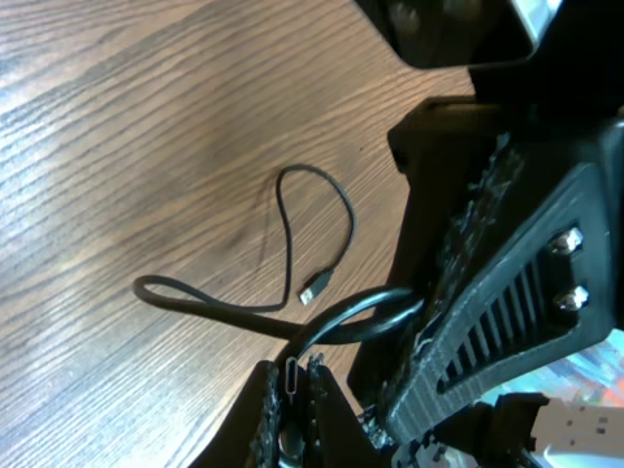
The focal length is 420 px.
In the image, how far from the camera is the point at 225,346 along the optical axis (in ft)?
1.149

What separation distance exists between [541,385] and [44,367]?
122.7 centimetres

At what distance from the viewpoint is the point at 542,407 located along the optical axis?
0.415 meters

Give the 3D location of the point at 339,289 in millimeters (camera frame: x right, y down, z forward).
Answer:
(29, 58, 443)

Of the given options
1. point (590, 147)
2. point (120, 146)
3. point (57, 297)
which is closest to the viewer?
point (590, 147)

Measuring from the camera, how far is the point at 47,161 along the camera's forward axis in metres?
0.258

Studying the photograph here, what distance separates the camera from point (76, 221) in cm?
27.0

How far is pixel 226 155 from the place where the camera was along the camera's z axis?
34.8 cm

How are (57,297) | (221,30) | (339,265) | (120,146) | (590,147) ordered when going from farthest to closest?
(339,265)
(221,30)
(120,146)
(57,297)
(590,147)

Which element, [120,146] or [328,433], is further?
[120,146]

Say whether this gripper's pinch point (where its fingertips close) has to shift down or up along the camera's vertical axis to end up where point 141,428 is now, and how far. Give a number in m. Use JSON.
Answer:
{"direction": "down", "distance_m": 0.108}

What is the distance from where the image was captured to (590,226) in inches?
4.16

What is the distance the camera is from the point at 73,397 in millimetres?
271

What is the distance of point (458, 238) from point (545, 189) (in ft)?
0.073

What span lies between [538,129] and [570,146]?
0.013 metres

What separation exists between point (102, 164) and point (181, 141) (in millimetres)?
62

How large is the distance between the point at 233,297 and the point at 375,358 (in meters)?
0.263

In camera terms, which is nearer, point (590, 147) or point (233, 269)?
point (590, 147)

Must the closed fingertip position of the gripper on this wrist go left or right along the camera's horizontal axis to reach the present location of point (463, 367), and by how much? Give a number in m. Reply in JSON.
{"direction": "right", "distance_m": 0.043}

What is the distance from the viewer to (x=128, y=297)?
0.965 feet

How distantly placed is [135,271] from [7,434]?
122 millimetres

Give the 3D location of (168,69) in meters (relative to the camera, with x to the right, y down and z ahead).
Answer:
(-0.107, -0.123, 0.311)

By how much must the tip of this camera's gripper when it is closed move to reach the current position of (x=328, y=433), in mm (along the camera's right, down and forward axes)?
(6, -4, -31)

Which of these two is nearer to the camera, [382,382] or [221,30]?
[382,382]

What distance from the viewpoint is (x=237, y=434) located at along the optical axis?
0.202 ft

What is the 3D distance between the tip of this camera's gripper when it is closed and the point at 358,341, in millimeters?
18

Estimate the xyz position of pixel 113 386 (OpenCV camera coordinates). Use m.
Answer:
(-0.138, 0.106, 0.288)
